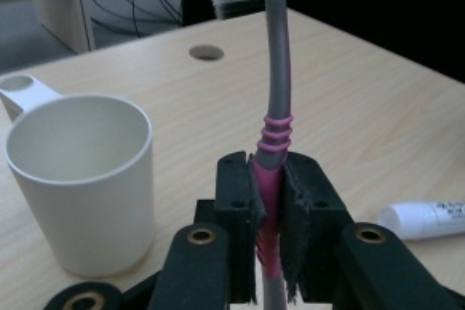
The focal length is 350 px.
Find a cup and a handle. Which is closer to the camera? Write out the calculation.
Cup: pixel (83, 187), depth ≈ 16.5 cm
Handle: pixel (266, 197), depth ≈ 9.6 cm
Depths: 9.6 < 16.5
Closer: handle
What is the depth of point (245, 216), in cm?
7.6
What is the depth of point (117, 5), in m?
1.86
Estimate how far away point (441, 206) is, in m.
0.26
